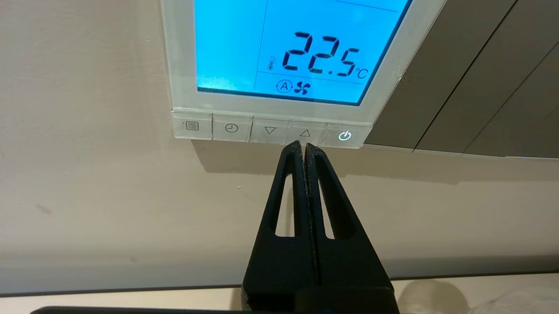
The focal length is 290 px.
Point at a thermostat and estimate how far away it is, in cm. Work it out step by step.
Pixel: (286, 66)
Edge pixels: (169, 74), (402, 74)
Apparent size = 402 − 169 = 233 px
Actual size ≈ 8.6 cm
Distance = focal length × actual size ÷ apparent size = 290 × 8.6 ÷ 233 = 10.7 cm
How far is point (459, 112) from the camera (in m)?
0.128
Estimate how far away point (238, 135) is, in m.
0.123
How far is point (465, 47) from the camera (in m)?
0.105
